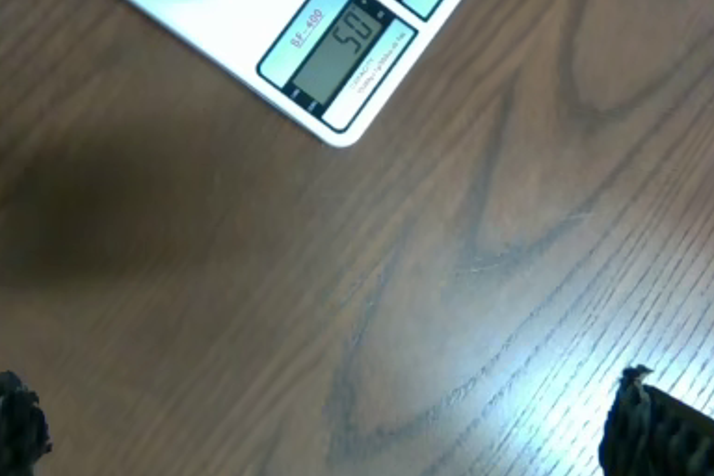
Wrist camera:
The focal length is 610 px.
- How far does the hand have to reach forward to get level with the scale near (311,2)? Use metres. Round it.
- Roughly 0.25 m.
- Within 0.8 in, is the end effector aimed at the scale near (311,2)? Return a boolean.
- False
